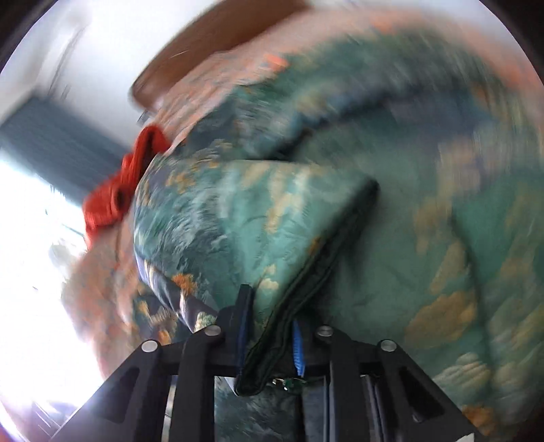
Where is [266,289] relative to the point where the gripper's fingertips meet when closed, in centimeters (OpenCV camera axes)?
(-0.2, -1.1, -3.3)

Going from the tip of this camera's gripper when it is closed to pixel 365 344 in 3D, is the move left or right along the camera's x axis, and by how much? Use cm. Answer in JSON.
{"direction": "right", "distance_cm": 3.7}

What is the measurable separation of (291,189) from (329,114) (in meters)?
0.093

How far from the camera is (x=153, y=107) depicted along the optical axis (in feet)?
5.174

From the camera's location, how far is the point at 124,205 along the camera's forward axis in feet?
1.948

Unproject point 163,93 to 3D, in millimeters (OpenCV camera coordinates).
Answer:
(-1018, -1372, 1469)

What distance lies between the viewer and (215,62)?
43.60 inches

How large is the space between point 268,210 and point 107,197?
730mm

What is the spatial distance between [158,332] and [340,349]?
0.191 meters

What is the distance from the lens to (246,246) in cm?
12.3

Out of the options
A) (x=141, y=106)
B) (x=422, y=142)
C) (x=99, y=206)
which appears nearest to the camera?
(x=422, y=142)

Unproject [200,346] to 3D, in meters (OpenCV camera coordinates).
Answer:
(-0.024, 0.039, 0.064)

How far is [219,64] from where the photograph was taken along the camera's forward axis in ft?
3.447

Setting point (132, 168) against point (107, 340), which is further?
point (132, 168)

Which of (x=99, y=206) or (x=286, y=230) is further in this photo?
(x=99, y=206)

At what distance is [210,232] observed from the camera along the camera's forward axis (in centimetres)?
14.6

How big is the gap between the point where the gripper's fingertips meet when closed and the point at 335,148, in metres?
0.115

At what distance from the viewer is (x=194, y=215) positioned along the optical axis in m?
0.165

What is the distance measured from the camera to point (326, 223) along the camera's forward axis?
99 mm

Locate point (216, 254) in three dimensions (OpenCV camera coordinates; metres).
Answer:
(-0.035, 0.012, 0.134)

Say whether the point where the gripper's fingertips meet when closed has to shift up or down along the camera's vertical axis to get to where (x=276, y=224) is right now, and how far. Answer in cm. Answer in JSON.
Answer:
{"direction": "up", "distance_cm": 4.3}

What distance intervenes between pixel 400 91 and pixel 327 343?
18.2cm

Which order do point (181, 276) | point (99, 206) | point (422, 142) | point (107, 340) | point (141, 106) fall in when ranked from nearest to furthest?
point (422, 142) < point (181, 276) < point (107, 340) < point (99, 206) < point (141, 106)

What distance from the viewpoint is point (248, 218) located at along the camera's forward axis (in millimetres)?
132

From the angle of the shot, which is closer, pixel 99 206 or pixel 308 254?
pixel 308 254

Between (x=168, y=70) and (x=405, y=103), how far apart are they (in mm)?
2117
